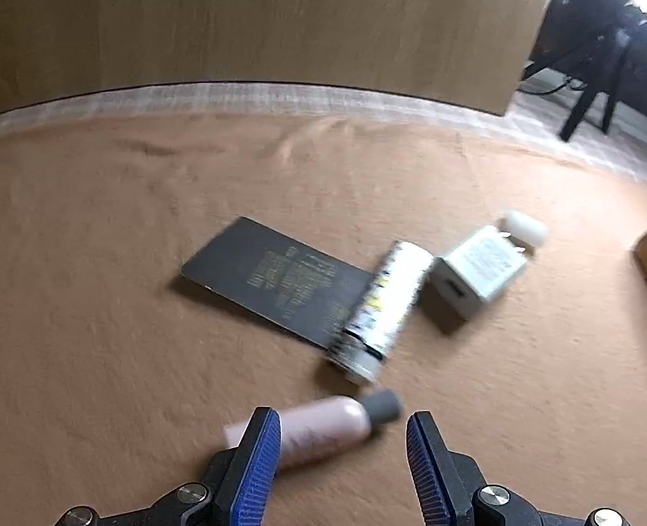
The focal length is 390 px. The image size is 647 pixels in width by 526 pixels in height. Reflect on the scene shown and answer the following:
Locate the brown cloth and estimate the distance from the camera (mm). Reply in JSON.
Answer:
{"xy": [23, 366], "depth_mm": 144}

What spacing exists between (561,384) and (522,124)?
11.15 inches

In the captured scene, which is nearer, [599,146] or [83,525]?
[83,525]

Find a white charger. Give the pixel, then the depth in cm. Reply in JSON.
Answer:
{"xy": [479, 271], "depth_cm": 18.8}

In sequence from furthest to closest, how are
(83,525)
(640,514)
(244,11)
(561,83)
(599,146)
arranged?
(561,83) → (599,146) → (244,11) → (640,514) → (83,525)

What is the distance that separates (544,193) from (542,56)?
25.1 centimetres

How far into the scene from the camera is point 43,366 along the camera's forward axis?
147 mm

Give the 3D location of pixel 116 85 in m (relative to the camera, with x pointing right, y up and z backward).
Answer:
(-0.178, 0.159, -0.282)

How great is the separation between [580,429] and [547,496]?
0.05m

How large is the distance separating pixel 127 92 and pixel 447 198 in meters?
0.27

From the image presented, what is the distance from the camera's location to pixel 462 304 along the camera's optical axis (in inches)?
7.52

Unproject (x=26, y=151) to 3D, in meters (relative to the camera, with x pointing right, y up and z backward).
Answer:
(-0.225, 0.093, -0.228)

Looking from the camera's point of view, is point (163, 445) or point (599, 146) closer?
point (163, 445)

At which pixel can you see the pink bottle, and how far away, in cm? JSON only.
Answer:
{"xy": [319, 428], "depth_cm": 13.6}

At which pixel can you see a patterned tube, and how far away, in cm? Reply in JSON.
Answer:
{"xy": [381, 309], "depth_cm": 17.9}

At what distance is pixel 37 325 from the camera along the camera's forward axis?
0.16m

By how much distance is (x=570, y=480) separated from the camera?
14.8 cm

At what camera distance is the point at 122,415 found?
142 mm

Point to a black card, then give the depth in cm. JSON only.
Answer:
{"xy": [272, 276], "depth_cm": 19.1}

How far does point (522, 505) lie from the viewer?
2.49 inches

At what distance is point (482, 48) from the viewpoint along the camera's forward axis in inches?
11.80

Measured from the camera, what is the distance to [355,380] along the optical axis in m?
0.16
